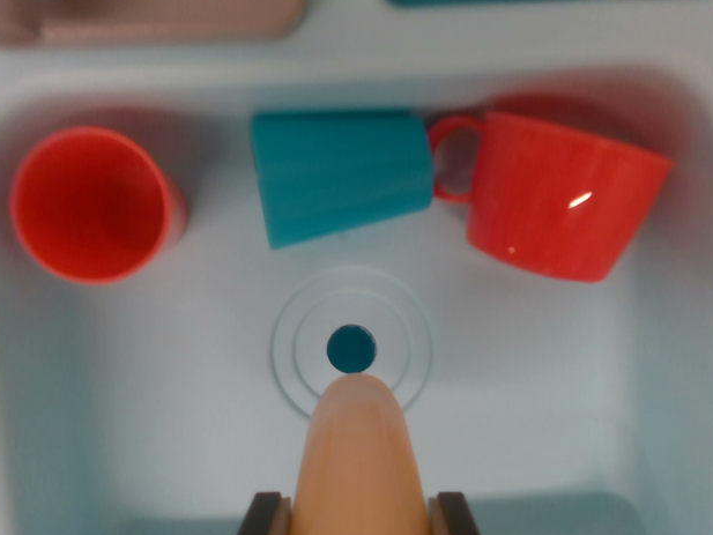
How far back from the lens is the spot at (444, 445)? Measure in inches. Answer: The depth is 10 inches.
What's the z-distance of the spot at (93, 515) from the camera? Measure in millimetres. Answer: Around 239 millimetres.
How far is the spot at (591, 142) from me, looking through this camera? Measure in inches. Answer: Estimated at 8 inches.
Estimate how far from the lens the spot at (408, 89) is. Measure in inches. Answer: 8 inches from the camera.
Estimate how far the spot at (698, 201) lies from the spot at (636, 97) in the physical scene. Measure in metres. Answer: Straight line: 0.04 metres.
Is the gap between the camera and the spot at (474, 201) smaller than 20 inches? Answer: Yes
